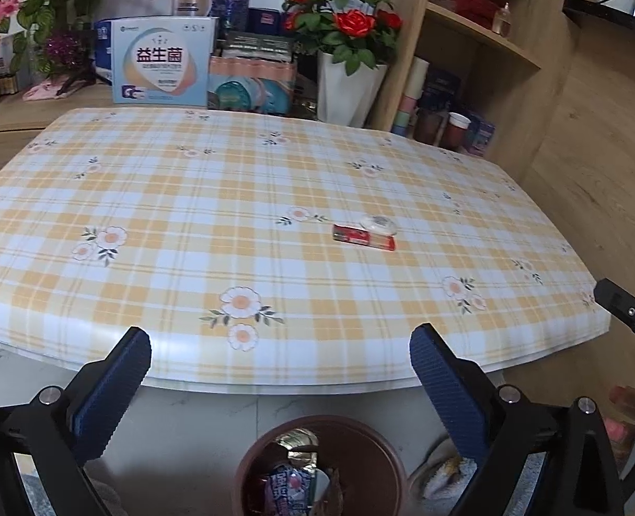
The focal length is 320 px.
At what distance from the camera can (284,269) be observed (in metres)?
0.350

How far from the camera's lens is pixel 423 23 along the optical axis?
817mm

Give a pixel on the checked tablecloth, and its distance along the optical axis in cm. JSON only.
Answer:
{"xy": [176, 212], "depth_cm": 37.2}

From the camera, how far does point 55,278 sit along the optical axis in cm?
25.3

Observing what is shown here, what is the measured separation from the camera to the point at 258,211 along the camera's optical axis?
1.348ft

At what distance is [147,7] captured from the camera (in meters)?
0.687

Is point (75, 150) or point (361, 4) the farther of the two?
point (361, 4)

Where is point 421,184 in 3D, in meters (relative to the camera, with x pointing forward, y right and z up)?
(0.583, 0.202, 0.136)

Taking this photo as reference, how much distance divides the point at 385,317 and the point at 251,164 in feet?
1.049

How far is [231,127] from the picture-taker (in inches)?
23.01

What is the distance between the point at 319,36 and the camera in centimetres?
58.9

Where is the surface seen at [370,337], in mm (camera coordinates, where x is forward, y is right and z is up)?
(311, 53, -79)

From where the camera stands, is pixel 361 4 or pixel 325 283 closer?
pixel 325 283

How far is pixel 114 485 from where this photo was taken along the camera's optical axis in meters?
0.453

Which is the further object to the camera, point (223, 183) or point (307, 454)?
point (307, 454)

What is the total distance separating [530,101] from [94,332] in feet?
3.564

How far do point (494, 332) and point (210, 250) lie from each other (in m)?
0.356

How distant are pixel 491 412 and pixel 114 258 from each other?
1.146 ft

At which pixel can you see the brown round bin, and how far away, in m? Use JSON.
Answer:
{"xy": [317, 489], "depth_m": 0.494}

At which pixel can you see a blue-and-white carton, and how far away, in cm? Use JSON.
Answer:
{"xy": [161, 63], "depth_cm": 61.6}
